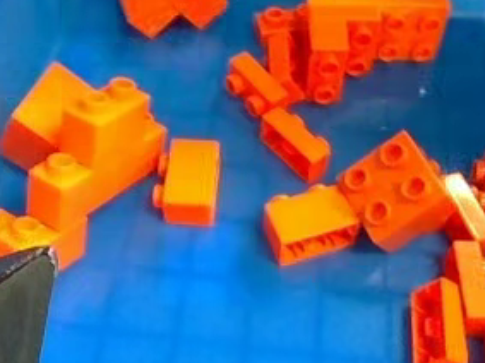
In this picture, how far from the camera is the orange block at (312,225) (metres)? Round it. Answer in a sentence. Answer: The range from the camera to the orange block at (312,225) is 0.23 m.
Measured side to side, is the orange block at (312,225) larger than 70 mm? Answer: no
